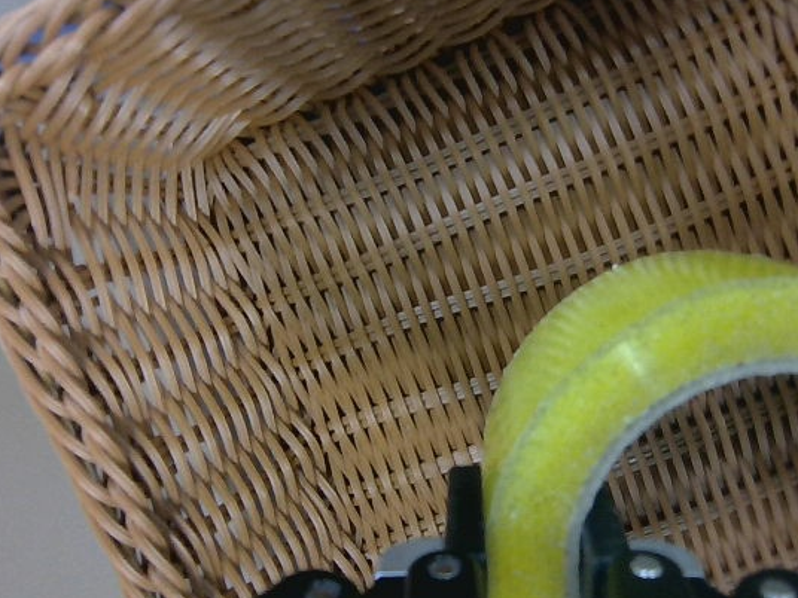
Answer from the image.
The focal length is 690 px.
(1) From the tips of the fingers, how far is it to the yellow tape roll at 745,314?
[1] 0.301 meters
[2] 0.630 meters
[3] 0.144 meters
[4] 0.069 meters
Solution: 4
